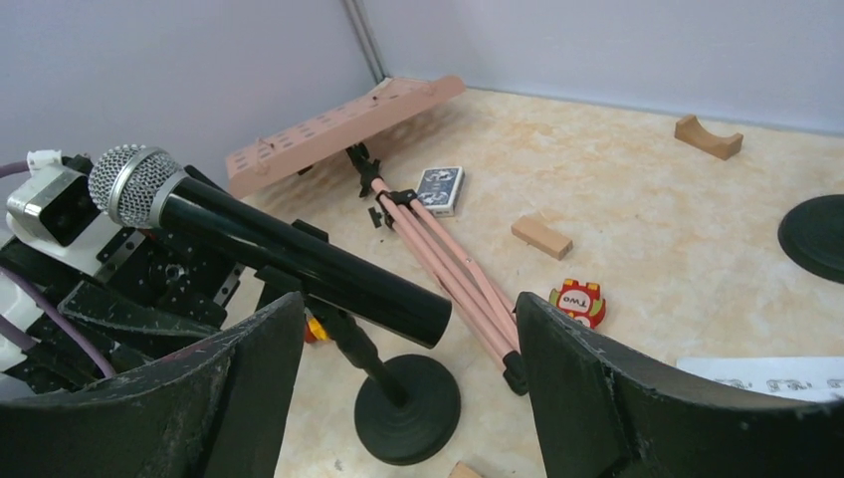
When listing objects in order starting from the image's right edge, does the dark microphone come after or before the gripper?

After.

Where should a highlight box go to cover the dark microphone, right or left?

Left.

